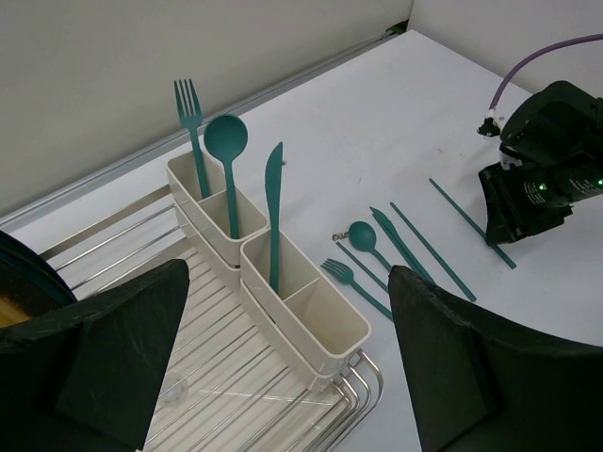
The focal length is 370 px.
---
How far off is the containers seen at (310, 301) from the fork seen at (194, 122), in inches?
8.5 inches
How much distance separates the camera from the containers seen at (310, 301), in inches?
13.3 inches
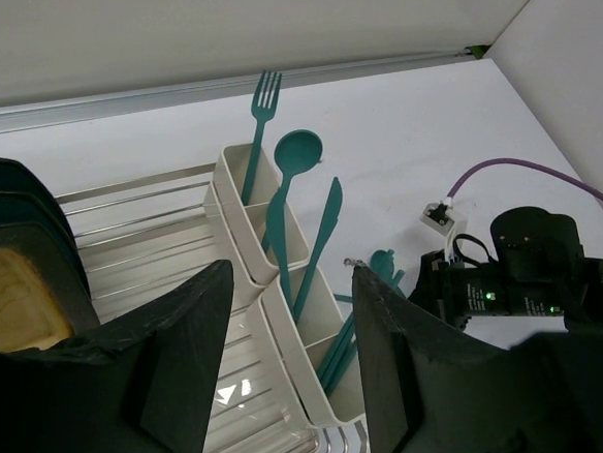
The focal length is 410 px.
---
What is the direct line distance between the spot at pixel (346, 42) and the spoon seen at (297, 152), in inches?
17.6 inches
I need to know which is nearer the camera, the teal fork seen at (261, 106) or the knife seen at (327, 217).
The knife
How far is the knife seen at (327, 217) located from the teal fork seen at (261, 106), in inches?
5.1 inches
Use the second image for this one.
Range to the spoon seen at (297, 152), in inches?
13.9 inches
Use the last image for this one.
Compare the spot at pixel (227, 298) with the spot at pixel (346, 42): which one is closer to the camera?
The spot at pixel (227, 298)
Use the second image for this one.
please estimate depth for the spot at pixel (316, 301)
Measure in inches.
14.1 inches
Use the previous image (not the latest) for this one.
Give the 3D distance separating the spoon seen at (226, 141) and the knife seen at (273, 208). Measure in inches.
3.3 inches
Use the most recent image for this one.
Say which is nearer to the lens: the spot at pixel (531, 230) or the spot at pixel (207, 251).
The spot at pixel (531, 230)
